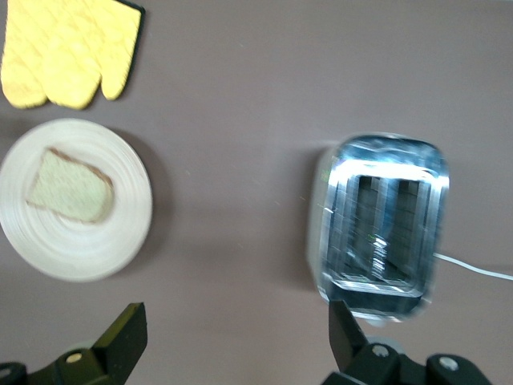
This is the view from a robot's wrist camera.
### In m, what is the displacement from the camera's optical center to the bread? Use the axes x right, y down, z forward.
(-0.360, -0.011, 0.588)

